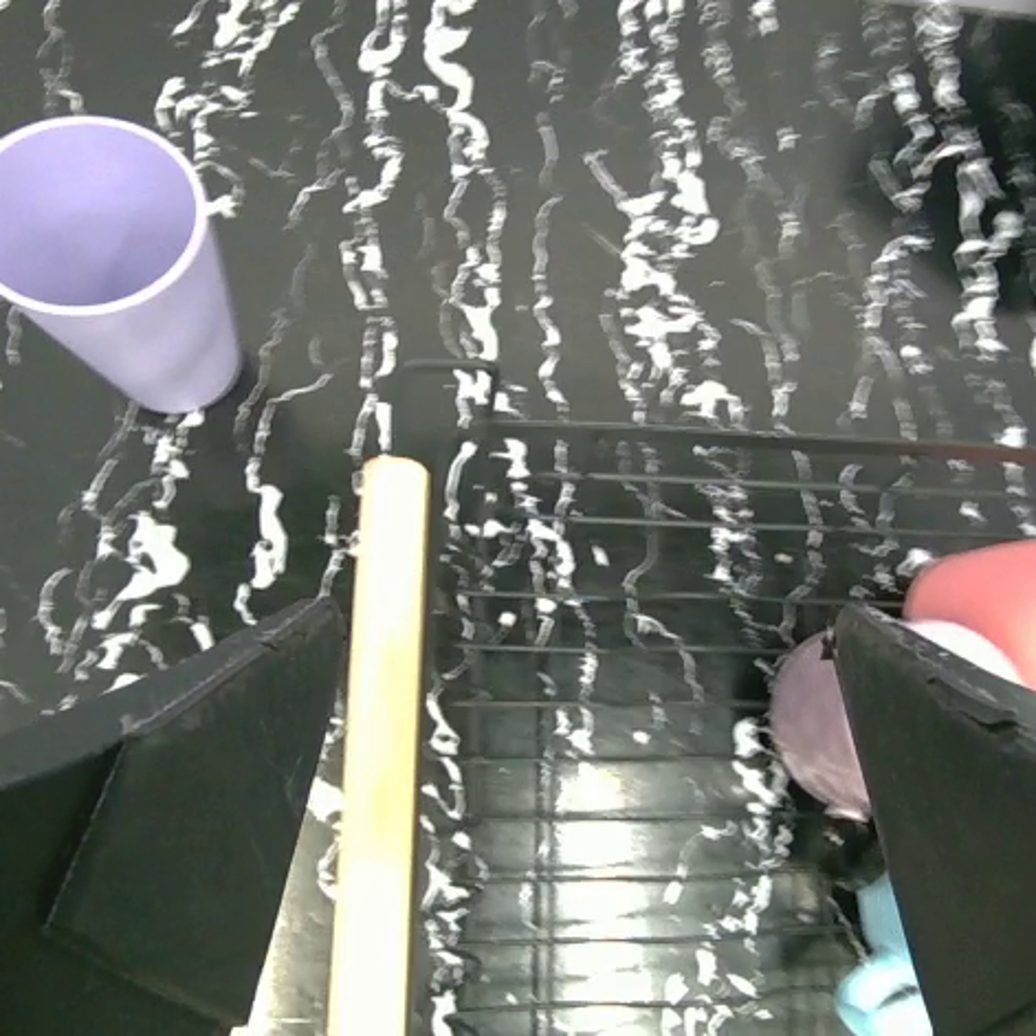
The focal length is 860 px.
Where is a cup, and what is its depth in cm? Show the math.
Location: (82, 223)
Edges: (53, 337), (190, 165)
Size in the image = √((190 − 53)² + (337 − 165)²) = 220 px
Physical size ≈ 8.6 cm
Distance = focal length × physical size ÷ size in the image = 860 × 8.6 ÷ 220 = 33.6 cm
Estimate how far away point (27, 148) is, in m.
0.332
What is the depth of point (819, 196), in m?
0.547
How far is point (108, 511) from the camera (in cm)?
41.6
